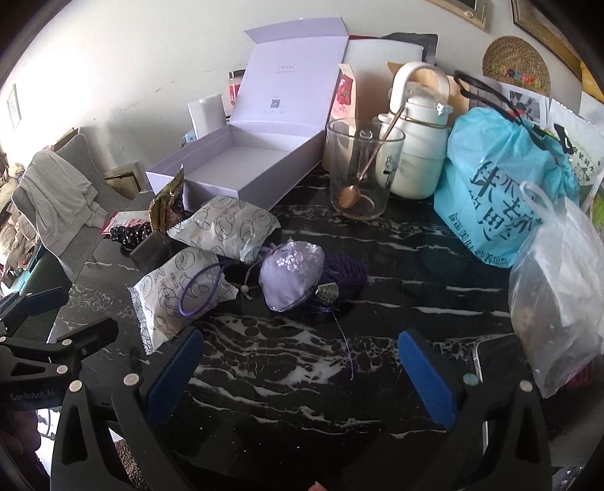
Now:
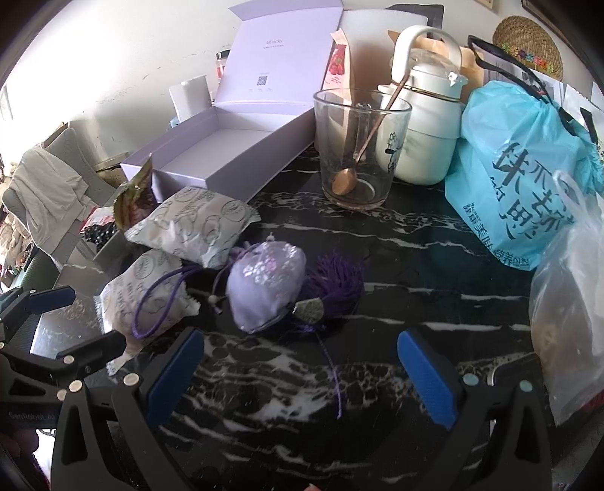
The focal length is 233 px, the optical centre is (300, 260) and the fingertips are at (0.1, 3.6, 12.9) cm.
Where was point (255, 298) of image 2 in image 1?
[286, 282]
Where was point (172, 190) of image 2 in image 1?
[201, 198]
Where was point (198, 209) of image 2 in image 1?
[234, 214]
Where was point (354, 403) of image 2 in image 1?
[363, 368]
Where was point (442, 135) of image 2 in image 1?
[431, 156]
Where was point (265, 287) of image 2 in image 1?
[295, 274]
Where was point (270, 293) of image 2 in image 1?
[299, 278]
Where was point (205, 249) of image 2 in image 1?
[241, 246]
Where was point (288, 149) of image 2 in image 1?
[301, 167]
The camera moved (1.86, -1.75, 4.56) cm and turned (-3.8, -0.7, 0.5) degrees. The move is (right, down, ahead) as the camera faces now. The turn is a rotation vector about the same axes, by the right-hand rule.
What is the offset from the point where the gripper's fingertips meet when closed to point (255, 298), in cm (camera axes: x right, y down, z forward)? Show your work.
Same point in image 1: (286, 282)
Lens distortion: small
Corrected for the turn = (286, 282) rotated by (3.8, 0.7, -0.5) degrees = (289, 267)
Shift in x = 289 − 255 = 34 px
Pixels from centre = 289 − 300 = -11 px
Depth = (focal length × move right − pixels from centre × move ahead) / shift = (233 × 1.86 − (-11) × 4.56) / 34 = (433.38 − (-50.16)) / 34 = 483.54 / 34 = 14.2 cm
Right of the camera ≈ -2.9 cm
Down from the camera ≈ 2.3 cm
From the fingertips = (right, down, depth) − fingertips = (-2.9, 2.3, 14.2) − (0.1, 3.6, 12.9) = (-3.0, -1.3, 1.3) cm
Would the fingertips close on that exact spot? no
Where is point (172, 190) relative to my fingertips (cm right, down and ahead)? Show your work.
Same point in image 1: (201, 198)
Lens distortion: too large to triangulate
Estimated depth ≈ 22.4 cm
Right of the camera ≈ -14.5 cm
Down from the camera ≈ -7.9 cm
From the fingertips = (right, down, depth) − fingertips = (-14.5, -7.9, 22.4) − (0.1, 3.6, 12.9) = (-14.6, -11.5, 9.5) cm
Would the fingertips close on that exact spot? no
